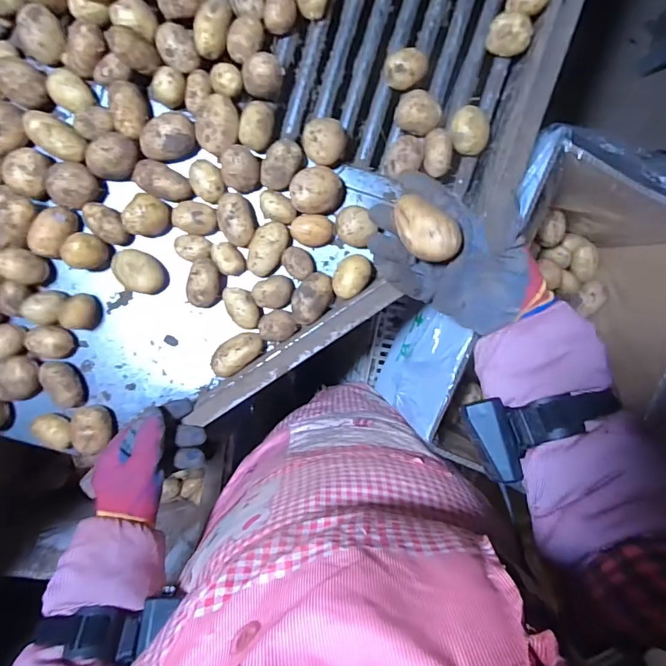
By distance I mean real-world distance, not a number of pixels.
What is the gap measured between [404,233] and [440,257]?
0.132 ft

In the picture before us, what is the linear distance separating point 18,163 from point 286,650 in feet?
1.736

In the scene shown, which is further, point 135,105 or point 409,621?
point 135,105

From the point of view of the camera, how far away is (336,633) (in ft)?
0.597

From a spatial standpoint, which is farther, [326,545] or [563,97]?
[563,97]

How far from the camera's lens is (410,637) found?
0.580 ft

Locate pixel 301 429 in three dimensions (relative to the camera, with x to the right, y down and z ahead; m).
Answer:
(-0.042, 0.129, 0.569)

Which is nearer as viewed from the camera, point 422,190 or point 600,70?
point 422,190

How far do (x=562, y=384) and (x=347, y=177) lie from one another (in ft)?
1.084

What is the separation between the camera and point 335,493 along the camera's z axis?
38.4cm

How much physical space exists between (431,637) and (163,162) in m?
0.497

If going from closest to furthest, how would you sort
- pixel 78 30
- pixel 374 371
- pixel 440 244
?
pixel 440 244 → pixel 78 30 → pixel 374 371

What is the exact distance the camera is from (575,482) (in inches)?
12.64

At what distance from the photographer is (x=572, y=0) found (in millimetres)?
457

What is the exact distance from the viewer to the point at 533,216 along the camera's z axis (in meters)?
0.489

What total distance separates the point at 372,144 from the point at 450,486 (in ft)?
1.301

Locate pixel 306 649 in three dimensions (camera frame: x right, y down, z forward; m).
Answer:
(-0.011, 0.133, 0.180)

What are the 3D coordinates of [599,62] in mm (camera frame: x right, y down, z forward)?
(911, -925, 1464)

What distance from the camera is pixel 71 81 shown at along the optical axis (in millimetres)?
456

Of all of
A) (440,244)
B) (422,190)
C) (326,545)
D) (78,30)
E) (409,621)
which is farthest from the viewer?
(78,30)

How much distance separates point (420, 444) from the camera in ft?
1.623

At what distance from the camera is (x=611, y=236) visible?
0.680 metres

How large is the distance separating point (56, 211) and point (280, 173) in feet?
0.837
